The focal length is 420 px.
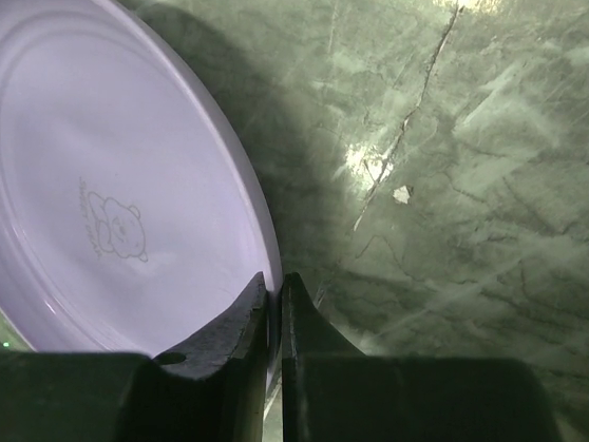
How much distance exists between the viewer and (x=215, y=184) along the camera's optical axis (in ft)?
0.483

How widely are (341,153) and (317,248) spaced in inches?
1.41

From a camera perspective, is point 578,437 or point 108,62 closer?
point 578,437

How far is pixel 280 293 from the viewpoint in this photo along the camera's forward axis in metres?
0.129

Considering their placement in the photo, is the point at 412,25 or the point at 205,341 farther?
the point at 412,25

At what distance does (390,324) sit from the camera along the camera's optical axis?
0.146m

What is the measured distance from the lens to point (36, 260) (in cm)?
22.6

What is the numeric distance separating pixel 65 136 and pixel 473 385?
19.2 centimetres

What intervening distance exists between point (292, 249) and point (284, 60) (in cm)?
6.6

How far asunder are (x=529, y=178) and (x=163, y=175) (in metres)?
0.124

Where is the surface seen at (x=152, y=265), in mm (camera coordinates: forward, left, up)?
(185, 64, -20)

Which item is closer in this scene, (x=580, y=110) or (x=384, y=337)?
(x=580, y=110)

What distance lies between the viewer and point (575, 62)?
99mm

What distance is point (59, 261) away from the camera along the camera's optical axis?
0.221 meters

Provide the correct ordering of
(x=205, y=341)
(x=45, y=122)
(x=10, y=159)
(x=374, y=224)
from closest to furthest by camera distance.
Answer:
(x=205, y=341) → (x=374, y=224) → (x=45, y=122) → (x=10, y=159)

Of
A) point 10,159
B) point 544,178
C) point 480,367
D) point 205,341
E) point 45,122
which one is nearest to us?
point 480,367

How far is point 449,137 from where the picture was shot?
0.117m

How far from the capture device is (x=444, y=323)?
136mm

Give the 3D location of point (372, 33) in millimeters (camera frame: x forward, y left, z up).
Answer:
(118, -22, 53)

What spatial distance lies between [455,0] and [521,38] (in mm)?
19

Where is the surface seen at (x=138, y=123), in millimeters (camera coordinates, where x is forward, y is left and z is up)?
(156, 58, 36)

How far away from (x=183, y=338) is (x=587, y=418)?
15.7cm

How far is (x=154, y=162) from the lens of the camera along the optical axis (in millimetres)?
160
